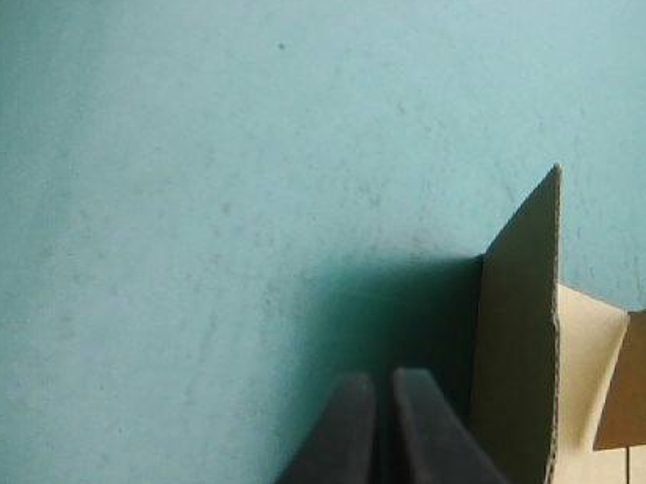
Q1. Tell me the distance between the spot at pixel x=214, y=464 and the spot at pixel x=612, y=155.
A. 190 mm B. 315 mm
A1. B.

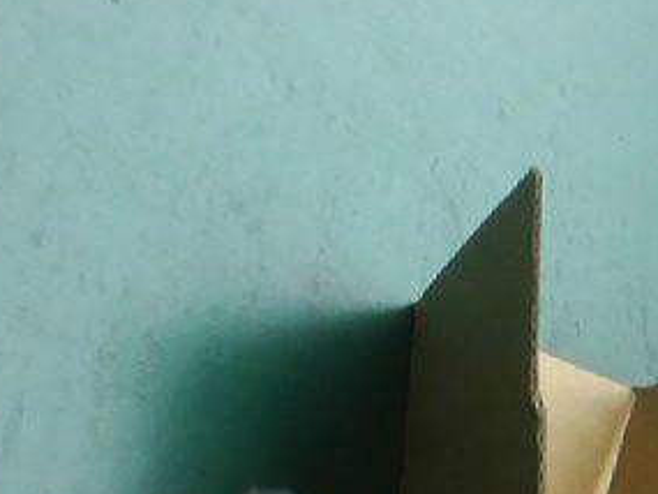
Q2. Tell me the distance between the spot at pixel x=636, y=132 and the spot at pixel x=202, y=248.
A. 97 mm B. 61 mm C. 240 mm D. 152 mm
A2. C.

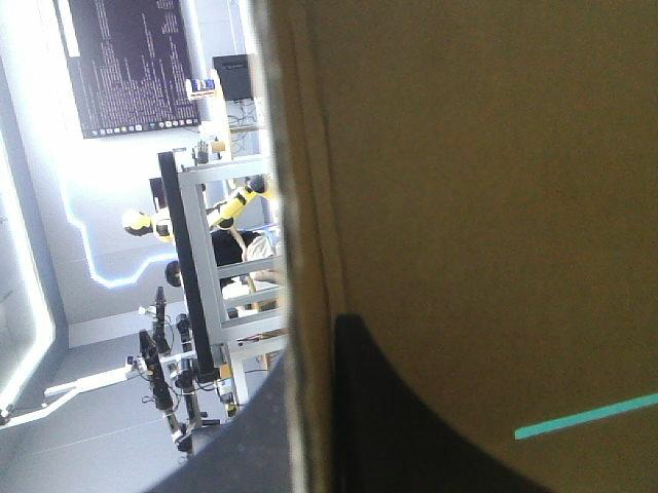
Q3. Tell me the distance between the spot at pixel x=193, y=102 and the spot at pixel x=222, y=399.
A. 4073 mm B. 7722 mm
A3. A.

